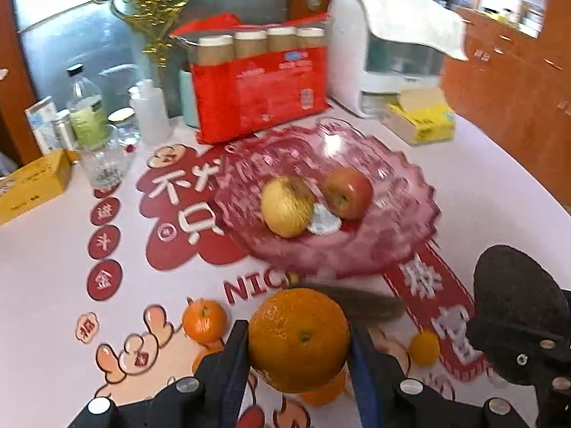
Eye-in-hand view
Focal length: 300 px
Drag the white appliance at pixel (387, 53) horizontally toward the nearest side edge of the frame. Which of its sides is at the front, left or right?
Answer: right
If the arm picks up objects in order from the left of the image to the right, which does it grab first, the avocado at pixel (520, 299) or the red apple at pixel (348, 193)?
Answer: the red apple
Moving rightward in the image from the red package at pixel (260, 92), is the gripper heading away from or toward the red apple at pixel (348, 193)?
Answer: toward
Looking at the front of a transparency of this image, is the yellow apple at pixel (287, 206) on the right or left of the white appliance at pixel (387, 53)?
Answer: left
